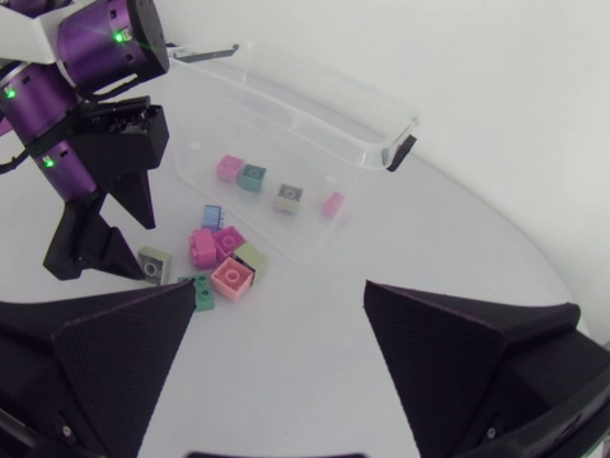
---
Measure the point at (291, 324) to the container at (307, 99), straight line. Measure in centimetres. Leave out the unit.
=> 31
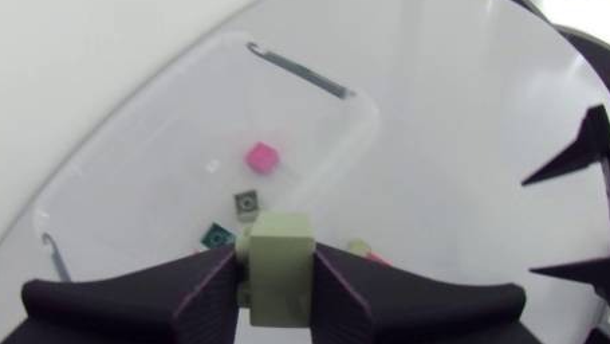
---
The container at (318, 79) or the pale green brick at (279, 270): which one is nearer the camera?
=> pale green brick
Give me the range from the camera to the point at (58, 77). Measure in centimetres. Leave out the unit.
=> 37
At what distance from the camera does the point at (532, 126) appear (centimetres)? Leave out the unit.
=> 40
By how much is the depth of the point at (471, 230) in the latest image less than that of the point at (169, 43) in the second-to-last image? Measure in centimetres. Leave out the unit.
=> 47
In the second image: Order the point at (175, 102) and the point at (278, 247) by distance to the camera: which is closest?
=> point at (278, 247)
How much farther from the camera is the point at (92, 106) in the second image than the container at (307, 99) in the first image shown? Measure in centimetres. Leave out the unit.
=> 7
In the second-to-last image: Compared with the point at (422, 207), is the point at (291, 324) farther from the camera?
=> no
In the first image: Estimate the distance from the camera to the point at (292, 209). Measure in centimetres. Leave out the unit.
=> 32
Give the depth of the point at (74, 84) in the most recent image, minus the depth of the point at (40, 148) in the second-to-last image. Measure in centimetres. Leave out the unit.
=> 28
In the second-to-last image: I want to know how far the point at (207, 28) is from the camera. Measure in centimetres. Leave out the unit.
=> 72
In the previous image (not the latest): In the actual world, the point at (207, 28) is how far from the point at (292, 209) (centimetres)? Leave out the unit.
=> 79
